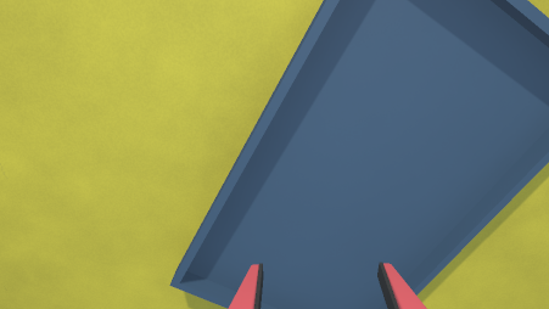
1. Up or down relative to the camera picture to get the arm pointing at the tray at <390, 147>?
up
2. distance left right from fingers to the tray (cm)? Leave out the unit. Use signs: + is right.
3.2
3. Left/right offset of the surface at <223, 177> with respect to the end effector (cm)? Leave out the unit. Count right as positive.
-3.9
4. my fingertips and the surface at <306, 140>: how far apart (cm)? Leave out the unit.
5.6
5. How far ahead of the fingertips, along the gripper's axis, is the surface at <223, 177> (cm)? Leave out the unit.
5.2
